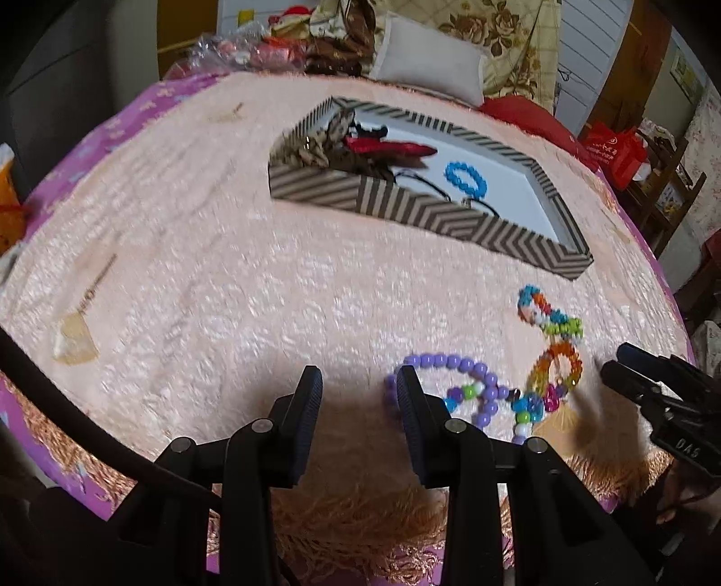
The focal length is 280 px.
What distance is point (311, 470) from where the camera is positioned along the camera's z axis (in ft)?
0.394

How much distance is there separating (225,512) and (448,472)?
5.7cm

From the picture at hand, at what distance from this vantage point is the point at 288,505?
4.21 inches

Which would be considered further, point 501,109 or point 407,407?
point 501,109

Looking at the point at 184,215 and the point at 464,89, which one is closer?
the point at 184,215

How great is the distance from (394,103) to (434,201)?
0.401 metres

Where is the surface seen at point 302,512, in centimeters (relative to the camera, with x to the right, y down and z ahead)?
(-2.9, 10.4, 10.6)

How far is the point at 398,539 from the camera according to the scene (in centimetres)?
10.4

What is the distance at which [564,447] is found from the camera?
0.141 meters

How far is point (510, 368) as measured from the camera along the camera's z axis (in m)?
0.172

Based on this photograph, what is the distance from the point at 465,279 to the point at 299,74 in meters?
0.677

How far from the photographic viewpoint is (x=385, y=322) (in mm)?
176

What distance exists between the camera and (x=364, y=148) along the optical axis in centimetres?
22.7

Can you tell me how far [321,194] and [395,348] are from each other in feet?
0.448

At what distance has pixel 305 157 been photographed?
6.90 inches

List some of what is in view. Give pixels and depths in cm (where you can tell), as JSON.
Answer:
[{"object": "orange-yellow bead bracelet", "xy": [556, 368]}, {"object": "blue bracelet", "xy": [466, 178]}, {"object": "chevron-striped box", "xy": [405, 209], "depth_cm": 21.4}, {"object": "purple bead bracelet", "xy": [445, 360]}]

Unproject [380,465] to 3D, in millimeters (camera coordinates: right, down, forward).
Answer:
(10, 85, 127)
